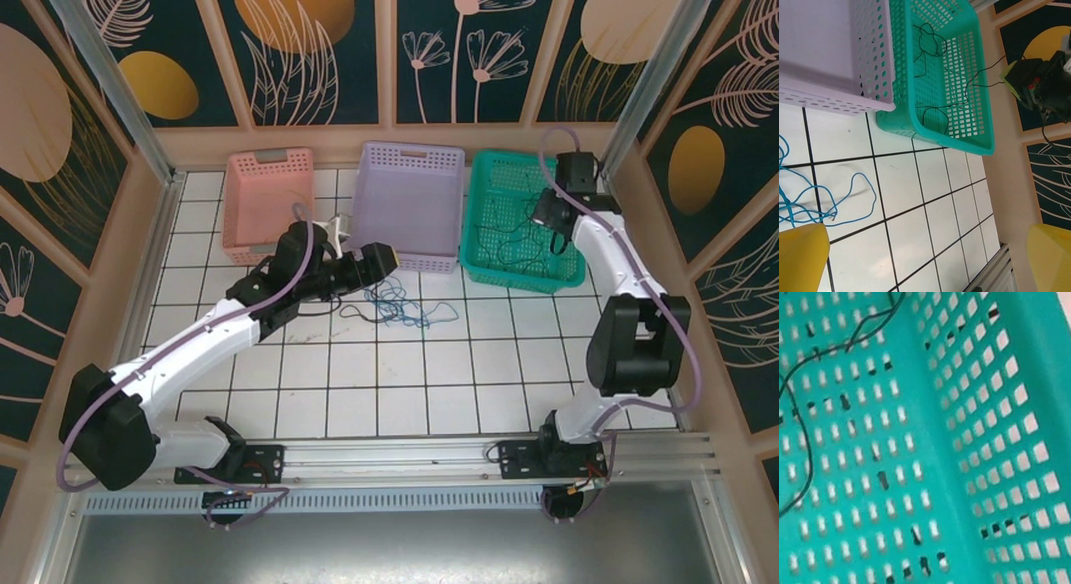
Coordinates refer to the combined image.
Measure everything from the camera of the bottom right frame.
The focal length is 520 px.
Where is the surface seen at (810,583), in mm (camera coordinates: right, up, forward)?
(-56, -72, 247)

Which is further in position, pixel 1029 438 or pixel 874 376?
pixel 874 376

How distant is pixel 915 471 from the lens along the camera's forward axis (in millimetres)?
261

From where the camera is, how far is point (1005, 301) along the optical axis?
0.597 ft

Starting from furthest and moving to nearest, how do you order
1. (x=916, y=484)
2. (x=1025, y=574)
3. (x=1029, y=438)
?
(x=916, y=484) → (x=1025, y=574) → (x=1029, y=438)

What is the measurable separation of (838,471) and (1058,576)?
0.113 meters

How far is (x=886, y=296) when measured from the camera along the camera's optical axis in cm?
27.8

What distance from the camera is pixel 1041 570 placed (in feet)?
0.661

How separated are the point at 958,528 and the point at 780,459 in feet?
0.313

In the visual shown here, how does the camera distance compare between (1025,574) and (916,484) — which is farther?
(916,484)

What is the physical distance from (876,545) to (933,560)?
0.028 m

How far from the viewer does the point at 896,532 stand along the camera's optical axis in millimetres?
254

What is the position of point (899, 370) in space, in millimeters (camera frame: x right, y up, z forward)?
(-14, 35, 270)

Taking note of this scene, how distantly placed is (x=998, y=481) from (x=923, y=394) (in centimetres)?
6.0

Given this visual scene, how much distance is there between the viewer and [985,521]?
9.45 inches

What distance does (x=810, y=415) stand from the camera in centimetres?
26.5

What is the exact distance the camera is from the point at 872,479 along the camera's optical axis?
0.259 metres
